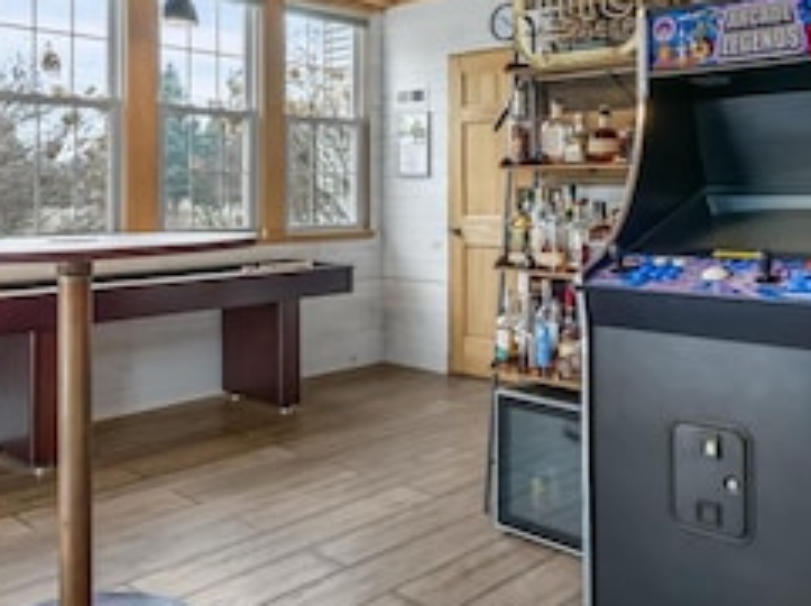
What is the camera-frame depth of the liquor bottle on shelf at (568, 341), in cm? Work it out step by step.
Opposite edges: (573, 281), (568, 387)
Real size across the line of sight ≈ 37.8 cm
Size in pixels = √((573 - 568)² + (387 - 281)²) = 106 px
Focal length ≈ 870 px
Depth = focal length · real size / size in pixels = 870 · 37.8 / 106 = 310.2 cm
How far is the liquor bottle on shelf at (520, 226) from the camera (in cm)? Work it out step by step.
Opposite edges: (518, 187), (518, 265)
Real size across the line of sight ≈ 30.3 cm
Size in pixels = 265 - 187 = 78 px
Depth = focal length · real size / size in pixels = 870 · 30.3 / 78 = 338.0 cm
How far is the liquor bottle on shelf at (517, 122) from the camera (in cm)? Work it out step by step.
Opposite edges: (518, 81), (521, 164)
Real size across the line of sight ≈ 31.6 cm
Size in pixels = √((521 - 518)² + (164 - 81)²) = 83 px
Depth = focal length · real size / size in pixels = 870 · 31.6 / 83 = 331.2 cm
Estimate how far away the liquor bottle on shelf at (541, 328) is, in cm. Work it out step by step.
Opposite edges: (548, 294), (541, 371)
Real size across the line of sight ≈ 27.6 cm
Size in pixels = √((548 - 541)² + (371 - 294)²) = 77 px
Depth = focal length · real size / size in pixels = 870 · 27.6 / 77 = 311.8 cm
